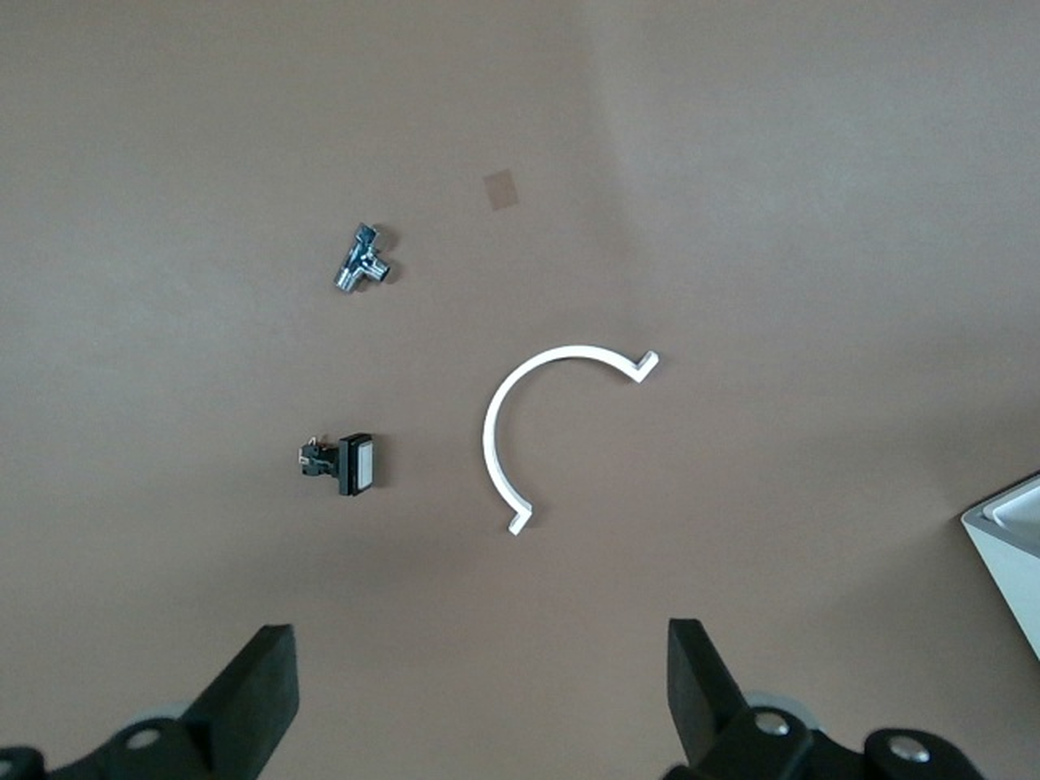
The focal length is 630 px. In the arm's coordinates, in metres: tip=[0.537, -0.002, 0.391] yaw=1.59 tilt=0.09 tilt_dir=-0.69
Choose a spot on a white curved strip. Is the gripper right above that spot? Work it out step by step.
White curved strip: at (637, 372)
Spot straight below the gripper: (539, 398)
Offset right in the picture ≈ 0.084 m
Offset up in the picture ≈ 0.023 m
Picture right, in the arm's axes = (cos(yaw), sin(yaw)) = (cos(1.59), sin(1.59)) = (-0.019, 1.000)
Picture up, in the arm's axes = (-sin(yaw), cos(yaw)) = (-1.000, -0.019)
Move = offset right * picture right + offset up * picture up = 0.084 * (-0.019, 1.000) + 0.023 * (-1.000, -0.019) = (-0.025, 0.084) m
Goal = tip + move = (0.537, -0.002) + (-0.025, 0.084) = (0.512, 0.082) m
Distance to move = sqrt((-0.025)^2 + 0.084^2) = 0.088 m
Lined up (within 0.02 m)? 0.088 >= 0.02, so no
